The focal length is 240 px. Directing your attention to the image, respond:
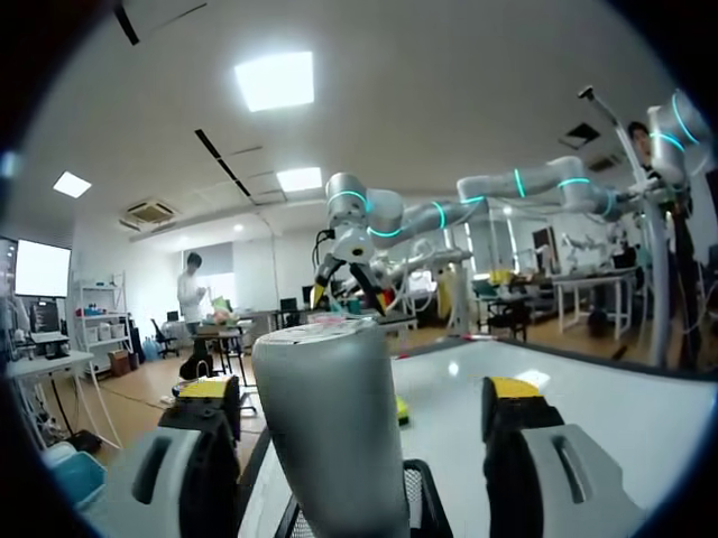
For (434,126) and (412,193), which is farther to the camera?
(412,193)

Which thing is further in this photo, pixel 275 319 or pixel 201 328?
pixel 275 319

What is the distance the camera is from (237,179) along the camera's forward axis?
2709 millimetres

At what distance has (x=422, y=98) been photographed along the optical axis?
172.3cm

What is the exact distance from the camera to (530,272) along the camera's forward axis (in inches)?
151.78

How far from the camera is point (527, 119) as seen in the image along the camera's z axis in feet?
5.928

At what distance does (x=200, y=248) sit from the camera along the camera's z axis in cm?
429.6

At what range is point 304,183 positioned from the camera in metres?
3.230

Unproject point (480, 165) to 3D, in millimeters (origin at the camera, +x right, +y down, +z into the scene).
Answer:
(1827, -1767, 3123)

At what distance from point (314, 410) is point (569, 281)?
3716 millimetres

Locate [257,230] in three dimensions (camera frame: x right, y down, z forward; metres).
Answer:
(-2.249, -0.989, 4.571)

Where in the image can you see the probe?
(330,426)

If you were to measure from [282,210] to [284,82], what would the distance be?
9.117ft

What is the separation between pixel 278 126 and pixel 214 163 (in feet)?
3.153

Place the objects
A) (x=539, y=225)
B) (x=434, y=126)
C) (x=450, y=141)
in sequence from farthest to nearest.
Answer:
(x=539, y=225) → (x=450, y=141) → (x=434, y=126)

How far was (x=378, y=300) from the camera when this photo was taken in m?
0.526

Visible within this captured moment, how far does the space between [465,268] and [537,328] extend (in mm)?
1996

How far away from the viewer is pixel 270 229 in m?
4.619
